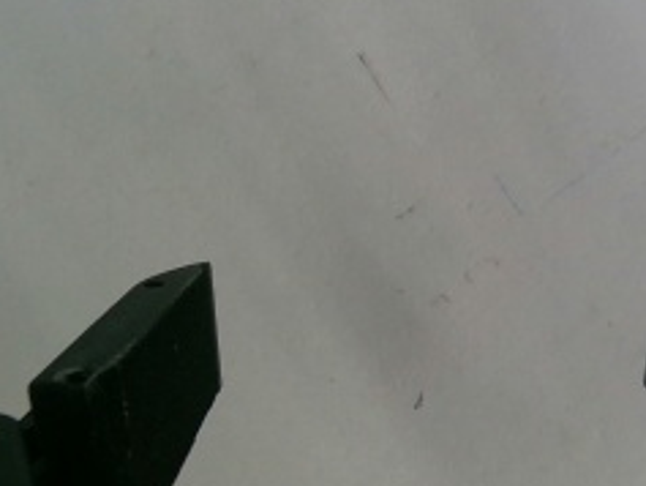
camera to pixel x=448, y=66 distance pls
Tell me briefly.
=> Looks like 0.17 meters.
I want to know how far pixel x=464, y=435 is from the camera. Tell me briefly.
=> 0.17 meters.
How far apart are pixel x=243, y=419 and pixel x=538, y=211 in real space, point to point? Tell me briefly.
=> Around 0.11 meters.
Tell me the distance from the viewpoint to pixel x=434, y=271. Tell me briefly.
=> Looks like 0.17 meters.
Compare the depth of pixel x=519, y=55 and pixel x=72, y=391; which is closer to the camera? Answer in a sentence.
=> Pixel x=72, y=391 is nearer the lens.
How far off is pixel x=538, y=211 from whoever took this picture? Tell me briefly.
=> Roughly 0.17 meters from the viewpoint.
